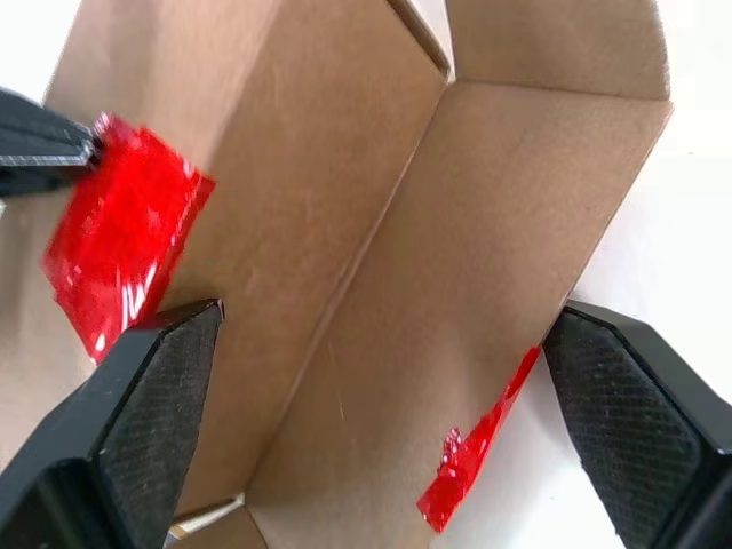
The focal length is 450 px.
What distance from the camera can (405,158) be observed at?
12.4cm

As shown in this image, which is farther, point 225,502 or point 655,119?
point 225,502

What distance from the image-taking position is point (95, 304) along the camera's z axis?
95 mm

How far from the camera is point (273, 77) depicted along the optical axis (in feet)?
0.283

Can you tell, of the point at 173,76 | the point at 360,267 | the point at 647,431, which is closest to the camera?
the point at 647,431

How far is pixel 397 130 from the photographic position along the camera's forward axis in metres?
0.118

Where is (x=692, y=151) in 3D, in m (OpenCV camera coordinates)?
(0.072, -0.026, 0.096)

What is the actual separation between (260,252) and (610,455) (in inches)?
3.12

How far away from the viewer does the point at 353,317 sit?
124 mm

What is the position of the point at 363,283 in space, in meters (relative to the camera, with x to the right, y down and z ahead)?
(0.001, 0.003, 0.126)

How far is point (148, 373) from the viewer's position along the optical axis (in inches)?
2.58

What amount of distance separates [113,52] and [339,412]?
0.106 m

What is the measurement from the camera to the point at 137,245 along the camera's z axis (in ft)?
0.295

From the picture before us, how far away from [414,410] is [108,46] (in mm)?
114

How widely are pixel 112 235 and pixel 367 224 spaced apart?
6.3 cm

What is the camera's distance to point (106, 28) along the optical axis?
0.111 meters

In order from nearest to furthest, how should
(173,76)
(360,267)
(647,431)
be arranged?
(647,431) < (173,76) < (360,267)

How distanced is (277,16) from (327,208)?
0.146 feet

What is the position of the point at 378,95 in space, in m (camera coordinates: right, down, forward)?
(0.005, -0.043, 0.109)

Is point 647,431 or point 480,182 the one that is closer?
point 647,431

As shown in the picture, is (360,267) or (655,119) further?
(360,267)

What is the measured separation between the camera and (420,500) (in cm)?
9.6

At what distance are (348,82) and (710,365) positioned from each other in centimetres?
9.5
